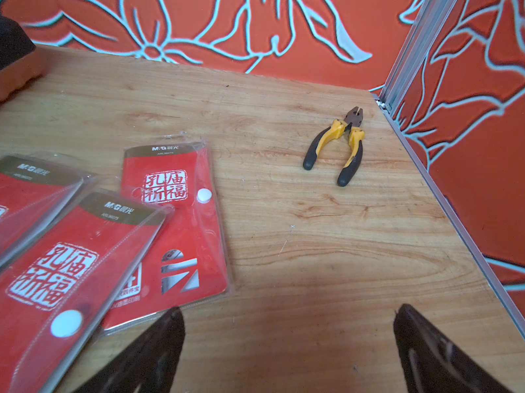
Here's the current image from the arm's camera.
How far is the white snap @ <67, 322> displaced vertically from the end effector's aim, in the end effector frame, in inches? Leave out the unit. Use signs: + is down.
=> 1.3
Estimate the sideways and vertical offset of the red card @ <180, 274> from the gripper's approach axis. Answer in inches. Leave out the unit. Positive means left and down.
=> [3.2, 1.4]
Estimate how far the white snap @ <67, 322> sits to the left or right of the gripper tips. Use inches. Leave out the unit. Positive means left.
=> 5.2
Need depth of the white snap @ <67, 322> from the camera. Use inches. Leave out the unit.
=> 5.0
